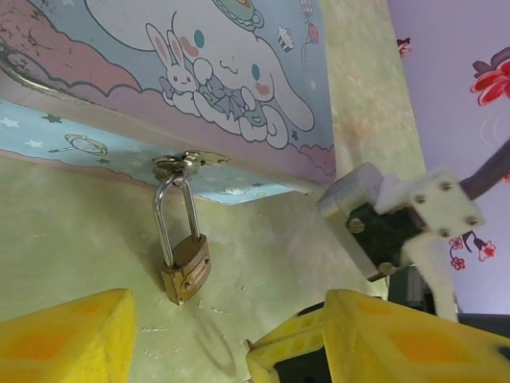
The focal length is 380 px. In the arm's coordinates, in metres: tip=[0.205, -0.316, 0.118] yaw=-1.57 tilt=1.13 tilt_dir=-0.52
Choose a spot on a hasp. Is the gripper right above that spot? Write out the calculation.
Hasp: pixel (191, 161)
Spot straight below the gripper: (55, 296)
Offset right in the image ~ 0.023 m
Offset up in the image ~ 0.054 m
Image right, in the arm's axes = (cos(yaw), sin(yaw)) = (cos(-1.57), sin(-1.57)) = (0.001, -1.000)
Image up, in the arm's axes = (-sin(yaw), cos(yaw)) = (1.000, 0.001)
Move = offset right * image right + offset up * image up = 0.023 * (0.001, -1.000) + 0.054 * (1.000, 0.001) = (0.054, -0.023) m
Target = tip + move = (0.205, -0.316) + (0.054, -0.023) = (0.259, -0.339) m
Length of the move = sqrt(0.054**2 + (-0.023)**2) = 0.059 m
Lined up (within 0.02 m)? 0.059 >= 0.02, so no
